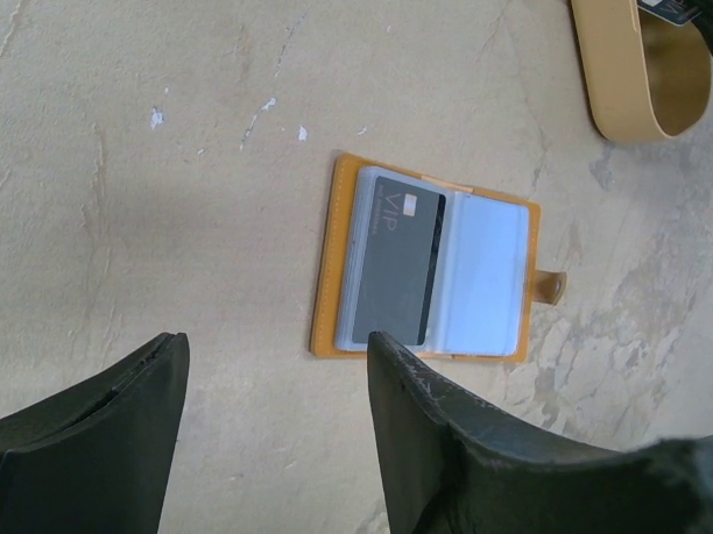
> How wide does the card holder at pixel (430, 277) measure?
approx. 100mm
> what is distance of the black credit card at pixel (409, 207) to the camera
approx. 265mm
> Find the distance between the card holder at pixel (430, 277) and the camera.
approx. 278mm
